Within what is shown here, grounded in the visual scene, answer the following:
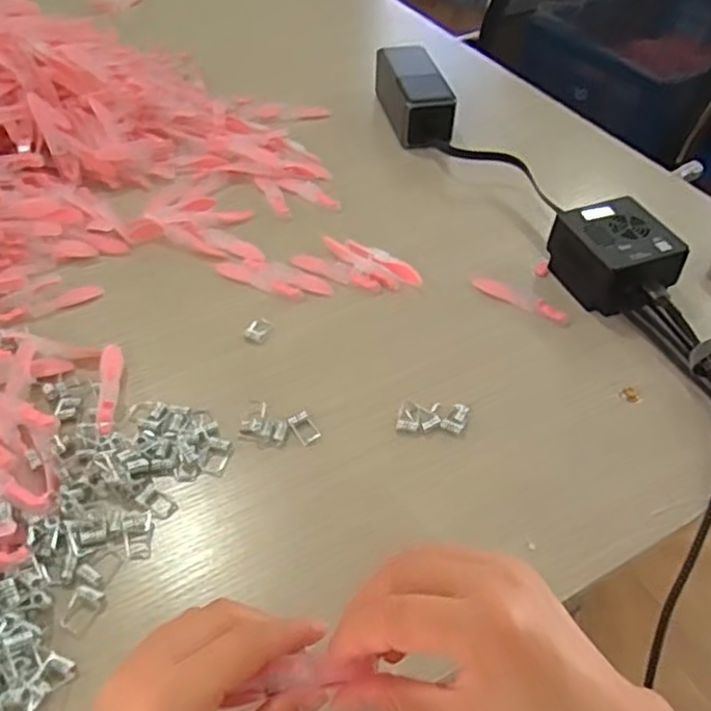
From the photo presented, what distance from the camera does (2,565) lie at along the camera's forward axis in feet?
1.22

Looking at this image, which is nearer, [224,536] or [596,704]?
[596,704]

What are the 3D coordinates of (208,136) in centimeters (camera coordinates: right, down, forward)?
(-14.2, -21.1, 66.3)

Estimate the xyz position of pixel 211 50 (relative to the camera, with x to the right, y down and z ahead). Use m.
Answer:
(-0.217, -0.460, 1.035)

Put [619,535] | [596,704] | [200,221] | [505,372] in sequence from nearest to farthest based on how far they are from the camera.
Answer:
[596,704], [619,535], [505,372], [200,221]

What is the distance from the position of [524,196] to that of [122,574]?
0.45 metres

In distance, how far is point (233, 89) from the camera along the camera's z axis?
3.480 ft

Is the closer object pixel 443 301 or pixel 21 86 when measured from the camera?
pixel 443 301

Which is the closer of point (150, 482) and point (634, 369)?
point (150, 482)

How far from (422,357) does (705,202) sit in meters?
0.33

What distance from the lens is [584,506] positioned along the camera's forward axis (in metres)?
0.42

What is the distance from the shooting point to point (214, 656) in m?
0.25

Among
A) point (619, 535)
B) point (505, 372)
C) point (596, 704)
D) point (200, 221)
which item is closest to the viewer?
point (596, 704)

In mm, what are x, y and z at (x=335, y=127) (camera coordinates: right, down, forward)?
(-21, -237, 713)

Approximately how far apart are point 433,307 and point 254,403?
0.16m

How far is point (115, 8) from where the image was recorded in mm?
899

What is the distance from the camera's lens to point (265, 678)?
0.900 ft

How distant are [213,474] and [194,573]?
0.06 metres

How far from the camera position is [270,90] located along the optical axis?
1.07 metres

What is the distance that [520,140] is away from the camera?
2.577 feet

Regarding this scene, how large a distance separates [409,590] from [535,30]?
5.651 ft

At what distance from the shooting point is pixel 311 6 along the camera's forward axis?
40.35 inches

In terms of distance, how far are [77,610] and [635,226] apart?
0.46 meters
